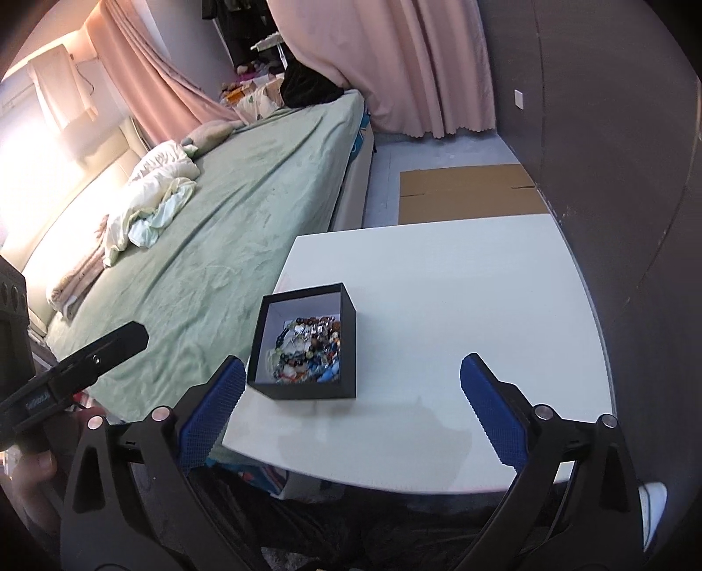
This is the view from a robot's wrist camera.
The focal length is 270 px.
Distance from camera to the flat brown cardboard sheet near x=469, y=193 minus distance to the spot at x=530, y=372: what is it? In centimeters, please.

approximately 89.5 centimeters

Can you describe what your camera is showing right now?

A white tabletop holding an open dark box of small mixed beads or trinkets stands beside a bed with a green sheet, with pink curtains behind and a dark wall on the right.

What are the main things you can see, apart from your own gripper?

Table, box of small trinkets, bed, bedding, curtains, cardboard, wall outlet

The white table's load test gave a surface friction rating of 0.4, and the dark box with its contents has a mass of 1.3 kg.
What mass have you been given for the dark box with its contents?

1.3 kg

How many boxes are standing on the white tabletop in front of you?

One

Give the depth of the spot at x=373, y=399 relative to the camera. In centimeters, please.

approximately 26.6 centimeters

